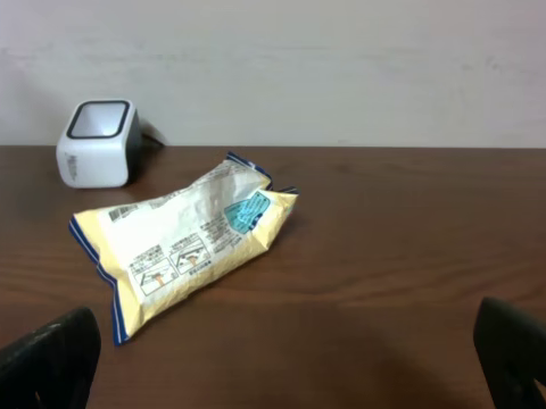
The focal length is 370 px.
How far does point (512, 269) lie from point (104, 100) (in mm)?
585

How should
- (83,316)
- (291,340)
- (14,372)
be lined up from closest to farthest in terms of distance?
(14,372) < (83,316) < (291,340)

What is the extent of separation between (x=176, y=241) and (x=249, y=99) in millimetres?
315

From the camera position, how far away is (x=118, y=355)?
0.902 ft

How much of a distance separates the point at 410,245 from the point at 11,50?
611 mm

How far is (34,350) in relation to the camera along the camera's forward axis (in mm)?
73

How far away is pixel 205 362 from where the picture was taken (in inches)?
10.57

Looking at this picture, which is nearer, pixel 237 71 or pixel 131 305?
pixel 131 305

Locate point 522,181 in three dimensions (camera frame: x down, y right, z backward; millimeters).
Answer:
(-32, 340, -492)

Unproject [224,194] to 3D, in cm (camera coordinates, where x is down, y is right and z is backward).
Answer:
(-0.9, -4.4, -33.9)

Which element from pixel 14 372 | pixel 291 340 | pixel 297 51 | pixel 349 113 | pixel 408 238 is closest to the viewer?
pixel 14 372

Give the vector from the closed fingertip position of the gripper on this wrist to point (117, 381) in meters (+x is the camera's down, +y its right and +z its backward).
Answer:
(0.089, -0.109, -0.162)

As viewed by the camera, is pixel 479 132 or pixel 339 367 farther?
pixel 479 132

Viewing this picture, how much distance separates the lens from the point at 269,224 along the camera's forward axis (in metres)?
0.337

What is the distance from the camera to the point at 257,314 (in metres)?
0.306

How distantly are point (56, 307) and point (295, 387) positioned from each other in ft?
0.702

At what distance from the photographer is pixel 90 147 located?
465 millimetres

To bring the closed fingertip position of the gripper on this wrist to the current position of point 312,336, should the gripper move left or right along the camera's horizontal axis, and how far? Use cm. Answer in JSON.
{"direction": "right", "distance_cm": 2.9}

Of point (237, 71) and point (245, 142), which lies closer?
point (237, 71)

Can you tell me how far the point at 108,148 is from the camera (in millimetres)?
466

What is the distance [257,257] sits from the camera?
36.9 centimetres

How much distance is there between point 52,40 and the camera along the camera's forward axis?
0.531 m

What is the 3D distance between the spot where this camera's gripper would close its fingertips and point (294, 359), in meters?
0.191

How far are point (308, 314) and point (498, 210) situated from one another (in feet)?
0.934

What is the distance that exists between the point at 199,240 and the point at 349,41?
0.369 meters

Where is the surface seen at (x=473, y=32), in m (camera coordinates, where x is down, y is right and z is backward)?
(-0.240, 0.280, -0.504)

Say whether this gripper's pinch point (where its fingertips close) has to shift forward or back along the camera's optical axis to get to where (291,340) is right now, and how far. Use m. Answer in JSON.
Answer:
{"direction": "forward", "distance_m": 0.188}
